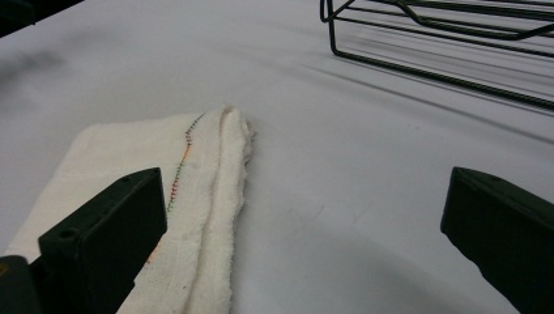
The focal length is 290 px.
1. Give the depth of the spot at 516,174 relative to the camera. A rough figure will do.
6 in
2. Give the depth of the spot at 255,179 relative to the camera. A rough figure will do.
7 in
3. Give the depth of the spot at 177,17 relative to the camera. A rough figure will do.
15 in
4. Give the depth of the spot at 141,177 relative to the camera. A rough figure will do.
3 in
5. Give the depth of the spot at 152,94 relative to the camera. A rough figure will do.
10 in
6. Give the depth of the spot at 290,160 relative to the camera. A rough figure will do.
7 in
